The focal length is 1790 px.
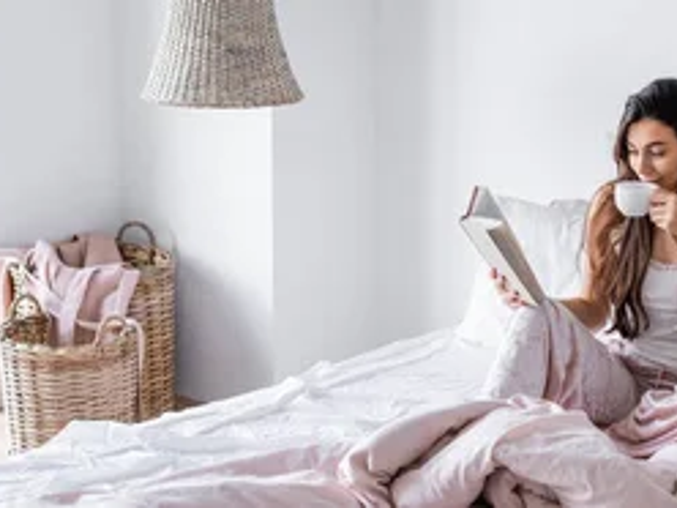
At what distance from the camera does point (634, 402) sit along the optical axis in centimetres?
308

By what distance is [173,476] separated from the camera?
2.79 meters

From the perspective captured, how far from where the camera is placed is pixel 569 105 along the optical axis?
12.6 ft

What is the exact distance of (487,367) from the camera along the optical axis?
11.4 ft

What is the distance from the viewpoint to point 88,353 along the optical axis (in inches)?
157

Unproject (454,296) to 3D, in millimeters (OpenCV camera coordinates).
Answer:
(272, 99, 4186)

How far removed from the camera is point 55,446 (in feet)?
9.95

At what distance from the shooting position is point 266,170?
4.13 m

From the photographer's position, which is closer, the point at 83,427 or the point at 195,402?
the point at 83,427

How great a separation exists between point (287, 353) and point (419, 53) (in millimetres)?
787

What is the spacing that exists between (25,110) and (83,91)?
159 mm

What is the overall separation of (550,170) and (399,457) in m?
1.39

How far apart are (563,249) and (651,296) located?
0.42 metres

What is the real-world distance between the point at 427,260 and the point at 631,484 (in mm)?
1737

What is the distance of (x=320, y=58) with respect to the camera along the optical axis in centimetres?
412

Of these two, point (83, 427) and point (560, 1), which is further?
point (560, 1)

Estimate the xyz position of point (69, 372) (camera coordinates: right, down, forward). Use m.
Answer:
(-0.60, 0.26, 4.00)

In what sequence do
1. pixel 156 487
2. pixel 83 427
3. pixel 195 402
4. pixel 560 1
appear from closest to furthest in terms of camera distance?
pixel 156 487, pixel 83 427, pixel 560 1, pixel 195 402

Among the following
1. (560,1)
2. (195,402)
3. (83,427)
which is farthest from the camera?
(195,402)

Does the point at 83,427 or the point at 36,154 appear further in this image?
the point at 36,154

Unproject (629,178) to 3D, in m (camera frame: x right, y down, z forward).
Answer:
(0.51, -0.13, 3.14)

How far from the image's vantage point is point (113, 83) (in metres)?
4.49

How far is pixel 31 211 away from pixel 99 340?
0.54 metres
